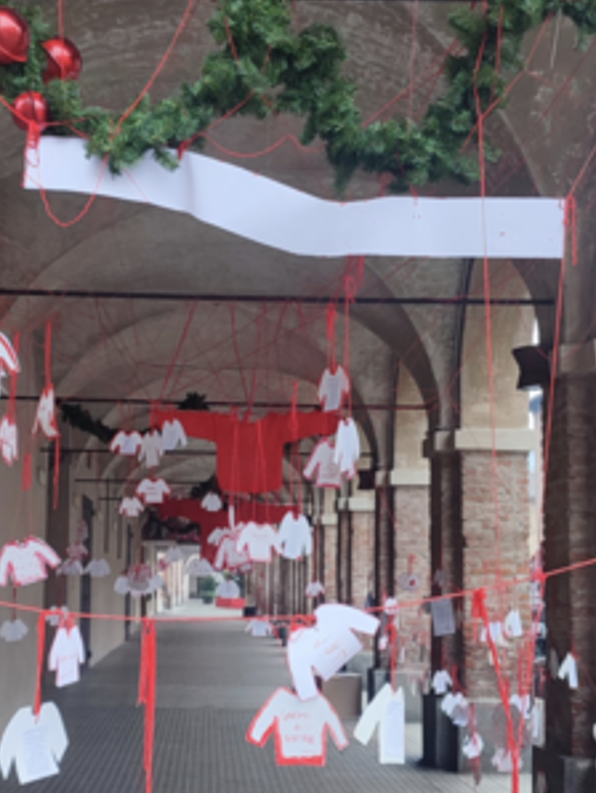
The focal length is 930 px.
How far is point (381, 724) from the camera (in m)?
3.213
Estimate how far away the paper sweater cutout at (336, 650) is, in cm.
288.5
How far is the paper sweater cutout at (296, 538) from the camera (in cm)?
685.7
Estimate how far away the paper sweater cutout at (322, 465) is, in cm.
666.0
